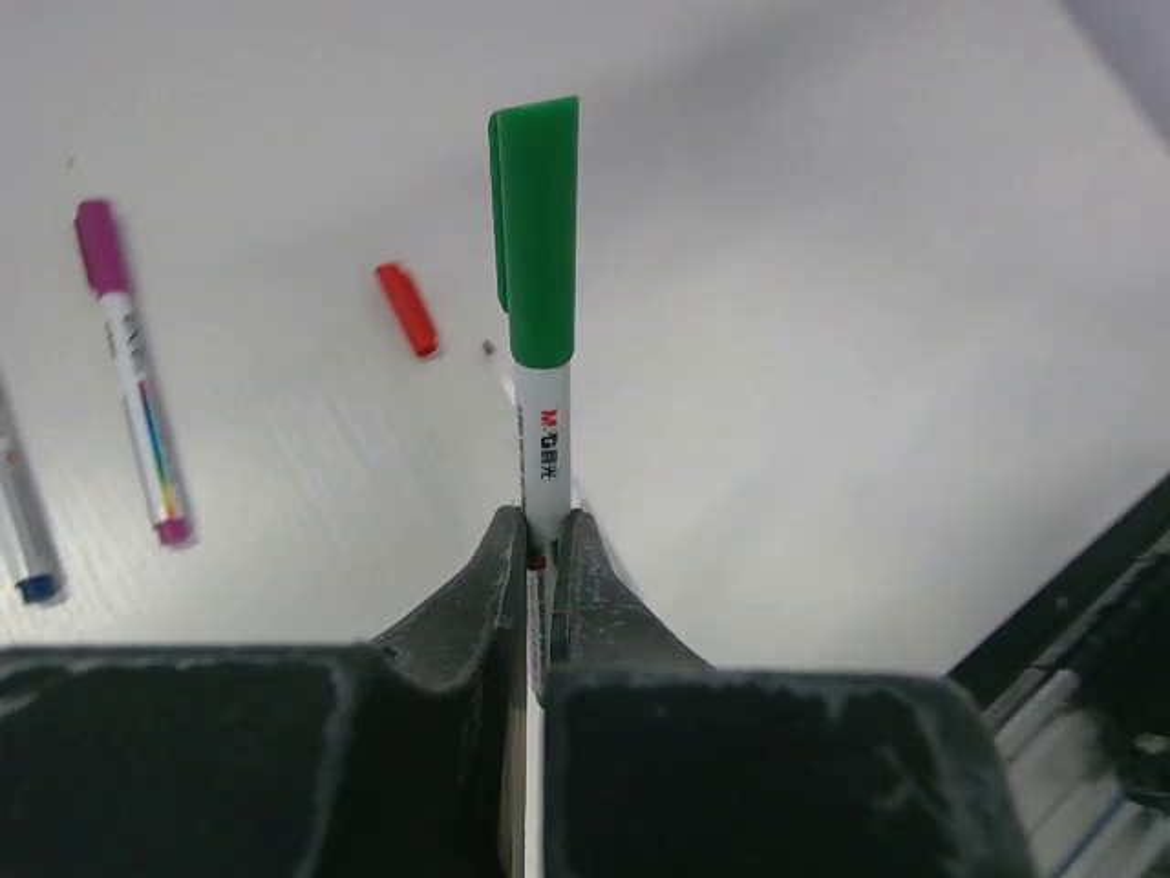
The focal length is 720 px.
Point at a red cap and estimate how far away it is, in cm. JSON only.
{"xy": [399, 291], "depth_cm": 30.4}
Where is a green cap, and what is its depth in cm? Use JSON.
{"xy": [534, 136], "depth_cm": 9.8}
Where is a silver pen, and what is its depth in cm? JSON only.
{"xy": [33, 562], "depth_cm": 24.3}
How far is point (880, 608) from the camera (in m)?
0.336
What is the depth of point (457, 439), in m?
0.302
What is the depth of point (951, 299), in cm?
40.4
